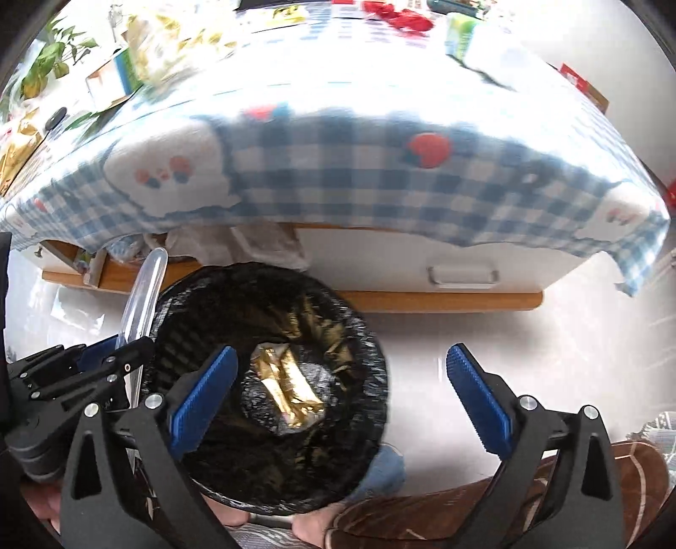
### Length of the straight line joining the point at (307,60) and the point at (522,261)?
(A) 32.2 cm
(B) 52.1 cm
A

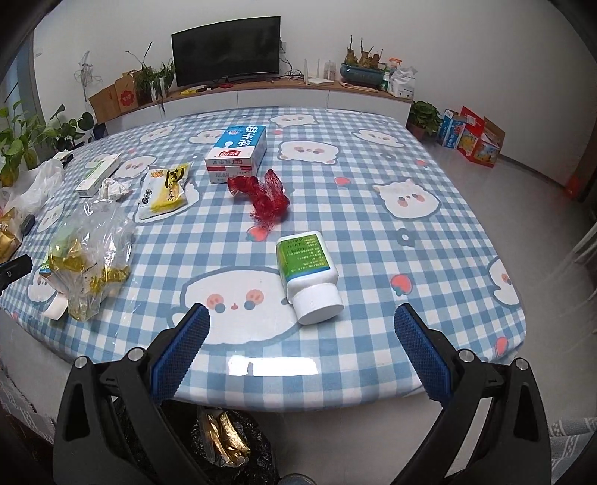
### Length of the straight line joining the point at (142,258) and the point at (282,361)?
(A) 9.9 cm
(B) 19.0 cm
B

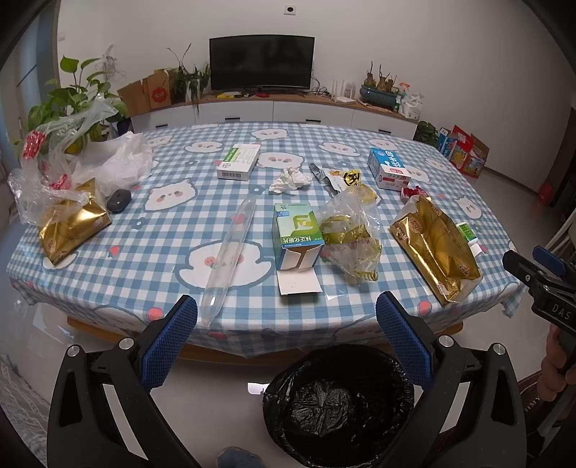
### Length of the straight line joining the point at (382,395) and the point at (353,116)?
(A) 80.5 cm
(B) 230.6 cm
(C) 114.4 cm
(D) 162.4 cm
D

